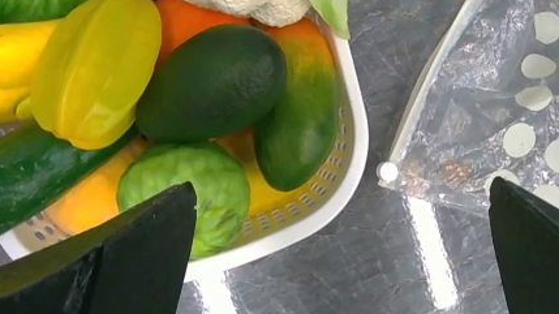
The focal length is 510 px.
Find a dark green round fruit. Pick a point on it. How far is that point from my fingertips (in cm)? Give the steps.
Where the fingertips would meet: pixel (340, 192), depth ≈ 14.9 cm
Dark green round fruit: pixel (222, 81), depth ≈ 26.8 cm
Ahead = object depth - fingertip depth = 26.8 - 14.9 = 11.9 cm
Right of the fingertips ≈ -6.3 cm
Down from the fingertips ≈ -4.3 cm
Total distance = sqrt(ahead^2 + right^2 + down^2) = sqrt(11.9^2 + (-6.3)^2 + (-4.3)^2) = 14.1 cm
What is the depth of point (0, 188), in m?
0.270
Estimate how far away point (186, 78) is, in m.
0.271
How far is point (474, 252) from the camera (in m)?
0.443
